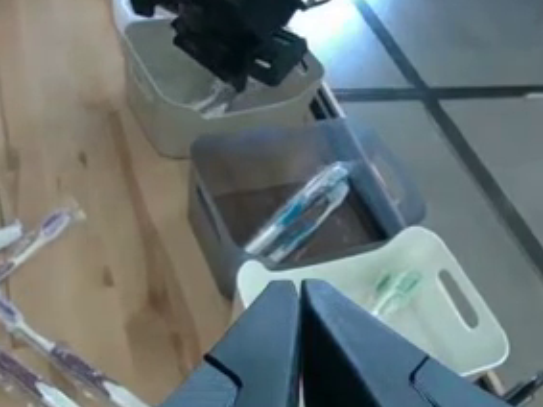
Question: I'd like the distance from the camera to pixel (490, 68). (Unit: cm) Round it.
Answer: about 260 cm

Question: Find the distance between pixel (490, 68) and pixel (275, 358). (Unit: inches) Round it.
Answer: about 108 in

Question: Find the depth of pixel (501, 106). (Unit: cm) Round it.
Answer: about 243 cm

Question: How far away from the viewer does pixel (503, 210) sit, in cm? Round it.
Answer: about 203 cm

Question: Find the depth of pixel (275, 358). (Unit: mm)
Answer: about 75 mm

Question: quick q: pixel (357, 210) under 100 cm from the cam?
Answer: yes

